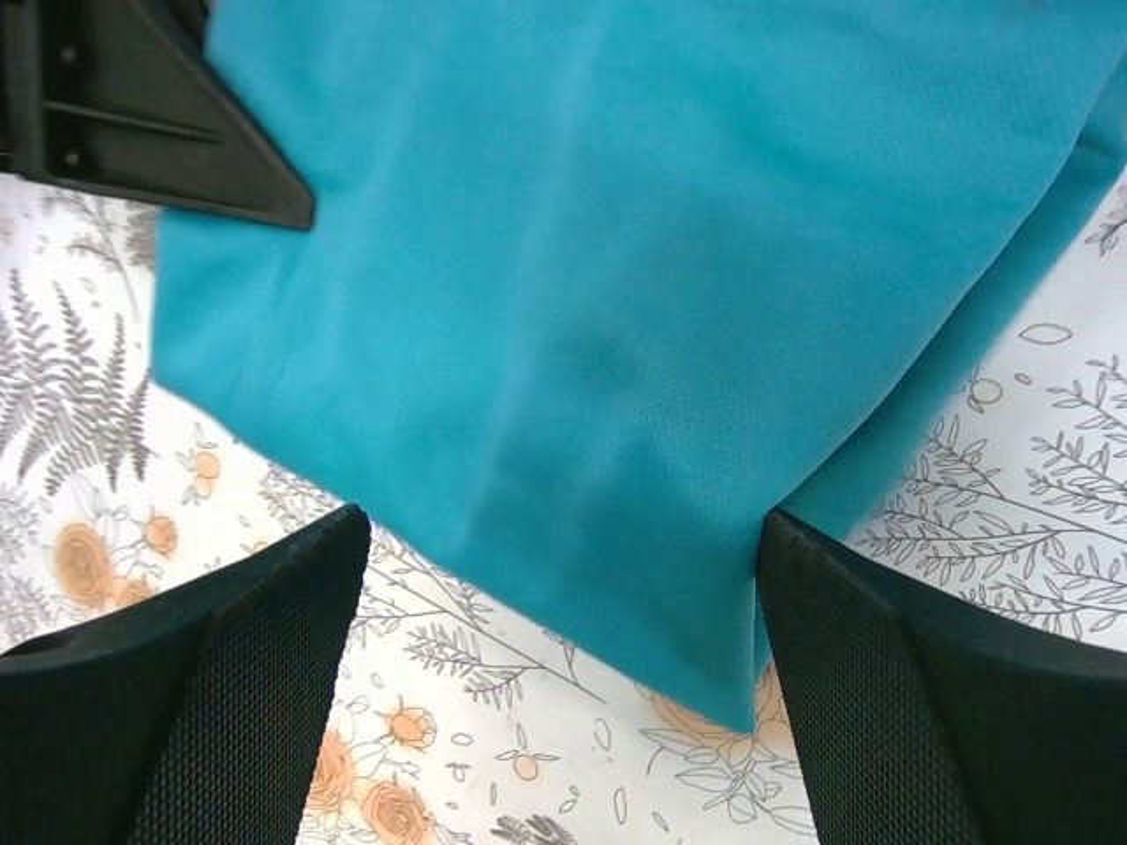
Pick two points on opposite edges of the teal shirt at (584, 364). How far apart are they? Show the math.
True span ≈ 26.0 cm
Edge pixels: (155, 364), (969, 364)
Span in the image = 969 - 155 = 814 px
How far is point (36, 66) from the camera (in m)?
0.20
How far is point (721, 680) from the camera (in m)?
0.18
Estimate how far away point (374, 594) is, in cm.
25.6
